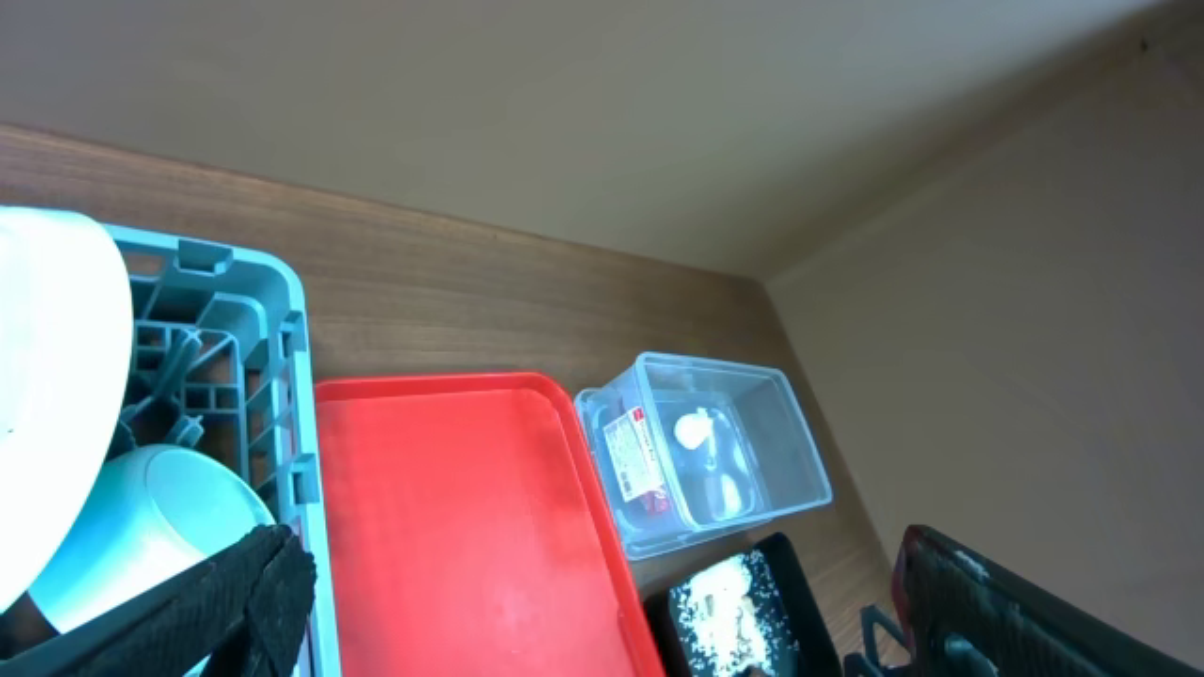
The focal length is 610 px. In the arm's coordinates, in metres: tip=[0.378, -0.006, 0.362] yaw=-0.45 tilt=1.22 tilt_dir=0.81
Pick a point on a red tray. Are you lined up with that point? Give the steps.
Red tray: at (454, 527)
Spot straight below the gripper: below the image
Offset right in the image ≈ 0.164 m
Offset up in the image ≈ 0.149 m
Image right, in the arm's axes = (cos(yaw), sin(yaw)) = (cos(-0.45), sin(-0.45)) = (0.900, -0.435)
Image up, in the arm's axes = (-sin(yaw), cos(yaw)) = (0.435, 0.900)
Move = offset right * image right + offset up * image up = 0.164 * (0.900, -0.435) + 0.149 * (0.435, 0.900) = (0.212, 0.063) m
New position = tip + move = (0.378, -0.006) + (0.212, 0.063) = (0.590, 0.057) m
Distance to move = sqrt(0.212^2 + 0.063^2) = 0.221 m
Lined up (within 0.02 m)? 0.221 >= 0.02, so no
